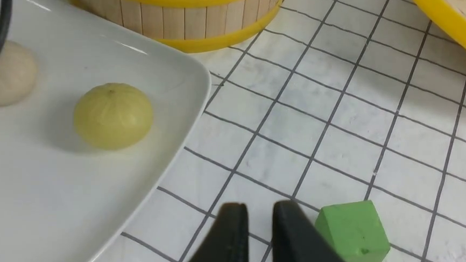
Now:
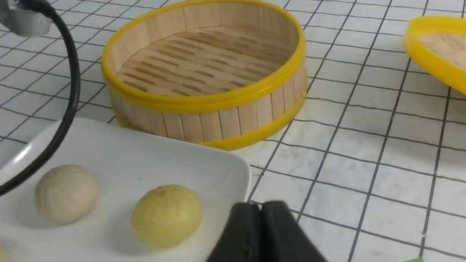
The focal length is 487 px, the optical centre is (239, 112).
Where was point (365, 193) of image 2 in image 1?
[324, 122]
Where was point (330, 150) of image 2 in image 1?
[296, 70]
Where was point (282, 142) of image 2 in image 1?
[248, 52]
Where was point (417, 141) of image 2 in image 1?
[386, 74]
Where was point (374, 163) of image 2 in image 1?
[339, 92]
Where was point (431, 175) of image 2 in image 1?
[393, 113]
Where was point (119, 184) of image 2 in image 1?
[63, 71]
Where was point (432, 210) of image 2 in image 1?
[387, 149]
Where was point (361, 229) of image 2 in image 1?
[314, 158]
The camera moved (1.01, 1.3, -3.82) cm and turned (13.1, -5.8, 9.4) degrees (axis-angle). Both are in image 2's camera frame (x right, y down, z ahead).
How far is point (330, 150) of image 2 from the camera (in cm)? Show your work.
Same point in image 1: (296, 70)
Lens distortion: small
Without the rotation = (296, 70) rotated by (-13.1, 5.8, -9.4) degrees = (349, 169)
Disparity in x = 349 - 330 = 19 px
Pixels from centre = 349 - 239 = 110 px
Depth = (focal length × move right - pixels from centre × move ahead) / disparity = (487 × 1.01 - 110 × (-3.82)) / 19 = (491.87 - (-420.2)) / 19 = 912.07 / 19 = 48.0 cm
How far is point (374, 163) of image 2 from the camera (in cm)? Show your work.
Same point in image 1: (339, 92)
Lens distortion: small
Without the rotation = (339, 92) rotated by (-13.1, 5.8, -9.4) degrees = (398, 184)
Disparity in x = 398 - 374 = 24 px
Pixels from centre = 398 - 239 = 159 px
Depth = (focal length × move right - pixels from centre × move ahead) / disparity = (487 × 1.01 - 159 × (-3.82)) / 24 = (491.87 - (-607.38)) / 24 = 1099.25 / 24 = 45.8 cm
